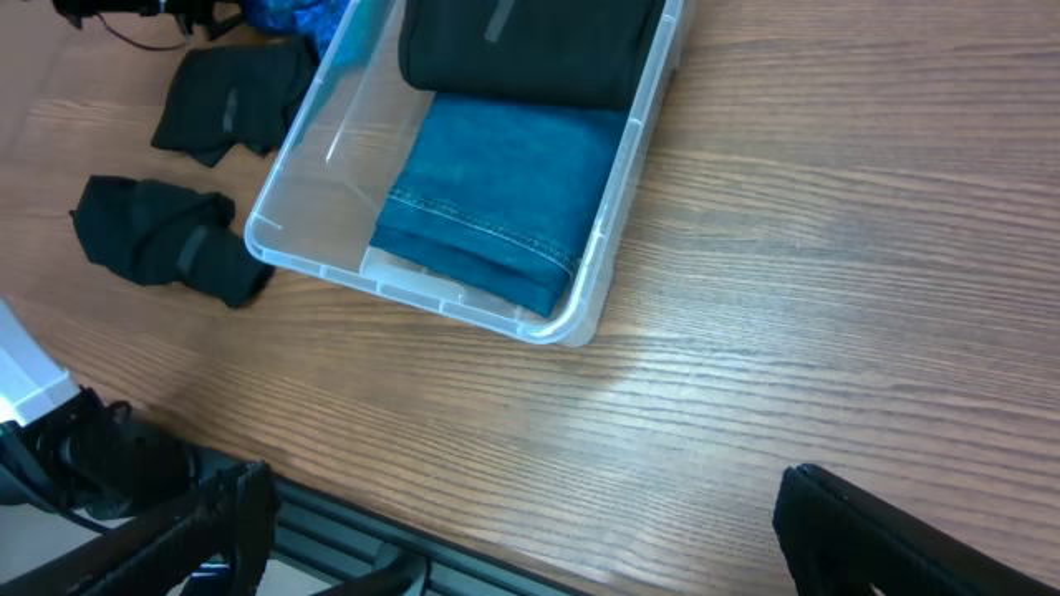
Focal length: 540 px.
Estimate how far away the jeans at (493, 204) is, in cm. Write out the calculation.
Real span ~ 15.9 cm
Opposite edges: (462, 280), (535, 105)
Span in pixels = sqrt((535 - 462)**2 + (280 - 105)**2) = 190 px
Distance = focal length * real span / span in pixels = 540 * 15.9 / 190 = 45.2 cm
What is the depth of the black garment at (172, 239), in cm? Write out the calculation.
Real span ~ 10.6 cm
Opposite edges: (161, 284), (185, 189)
Span in pixels = sqrt((185 - 161)**2 + (284 - 189)**2) = 98 px
Distance = focal length * real span / span in pixels = 540 * 10.6 / 98 = 58.4 cm
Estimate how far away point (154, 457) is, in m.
0.460
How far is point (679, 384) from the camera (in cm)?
41.8
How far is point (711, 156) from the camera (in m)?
0.462
